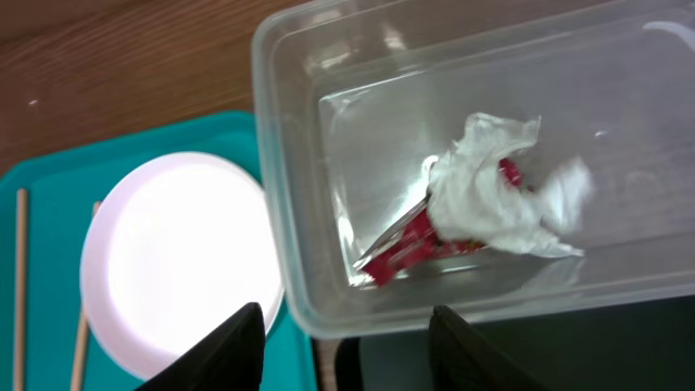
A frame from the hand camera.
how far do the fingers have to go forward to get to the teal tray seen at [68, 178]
246 mm
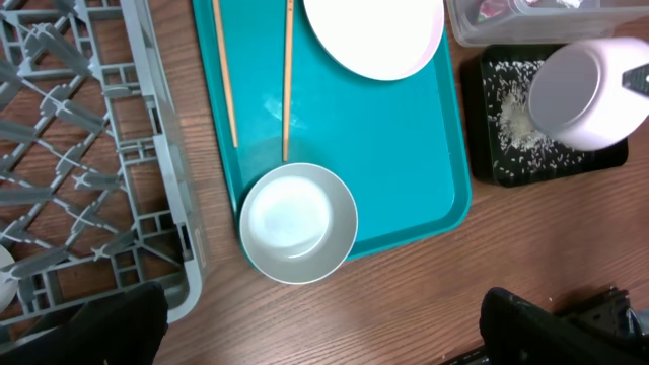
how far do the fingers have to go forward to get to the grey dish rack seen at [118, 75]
254 mm
